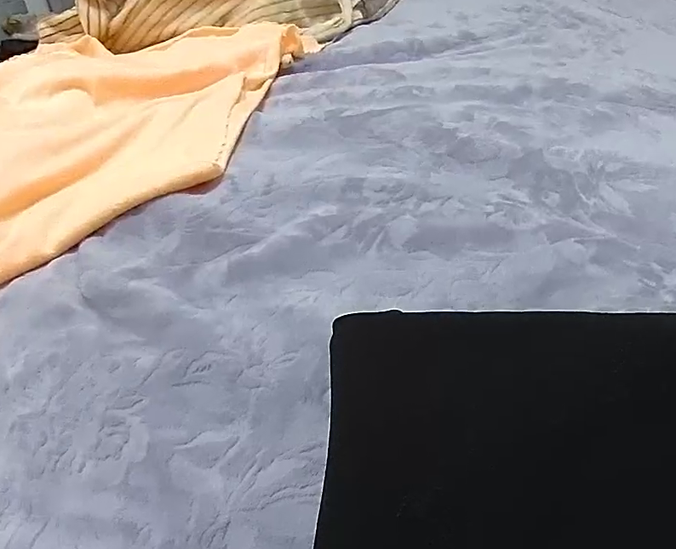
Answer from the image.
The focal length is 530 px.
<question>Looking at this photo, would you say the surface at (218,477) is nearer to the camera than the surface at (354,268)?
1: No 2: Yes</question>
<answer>2</answer>
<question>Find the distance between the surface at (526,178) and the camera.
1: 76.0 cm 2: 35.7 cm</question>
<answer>2</answer>
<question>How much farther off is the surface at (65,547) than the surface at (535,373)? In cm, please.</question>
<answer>3.0 cm</answer>
